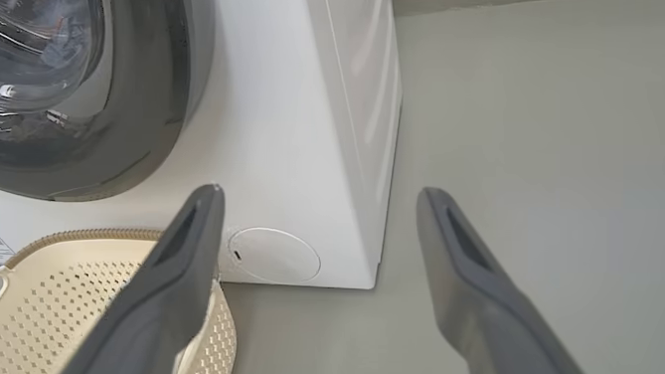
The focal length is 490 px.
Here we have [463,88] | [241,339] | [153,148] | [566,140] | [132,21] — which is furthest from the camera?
[463,88]

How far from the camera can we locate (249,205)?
0.494 m

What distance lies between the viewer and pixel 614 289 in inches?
20.75

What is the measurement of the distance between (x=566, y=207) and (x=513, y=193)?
0.208ft

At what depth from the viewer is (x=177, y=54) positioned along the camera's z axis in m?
0.318

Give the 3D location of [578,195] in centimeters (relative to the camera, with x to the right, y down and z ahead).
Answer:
(30.7, 0.9, 62.8)

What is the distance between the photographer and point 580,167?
65.9 cm

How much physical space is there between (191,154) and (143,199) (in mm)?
104

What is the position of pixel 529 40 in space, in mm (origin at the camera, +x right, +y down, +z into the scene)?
(379, -281, 922)

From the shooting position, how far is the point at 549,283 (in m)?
0.549

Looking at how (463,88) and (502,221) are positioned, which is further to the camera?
(463,88)

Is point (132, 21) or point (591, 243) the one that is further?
point (591, 243)

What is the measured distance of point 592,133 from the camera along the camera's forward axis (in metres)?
0.703

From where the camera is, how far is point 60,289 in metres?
0.598

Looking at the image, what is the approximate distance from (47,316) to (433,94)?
0.664m

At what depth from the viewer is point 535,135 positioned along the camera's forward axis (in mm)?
724

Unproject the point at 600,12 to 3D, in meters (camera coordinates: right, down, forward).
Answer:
(0.534, -0.345, 0.946)

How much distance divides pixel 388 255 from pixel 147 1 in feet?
1.394

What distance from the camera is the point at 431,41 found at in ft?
3.221

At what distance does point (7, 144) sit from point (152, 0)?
26.5 cm

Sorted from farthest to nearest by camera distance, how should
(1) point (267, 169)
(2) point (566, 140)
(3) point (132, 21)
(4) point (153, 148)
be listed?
(2) point (566, 140), (1) point (267, 169), (4) point (153, 148), (3) point (132, 21)

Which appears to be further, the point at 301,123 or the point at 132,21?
the point at 301,123

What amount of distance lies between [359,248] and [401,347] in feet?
0.368
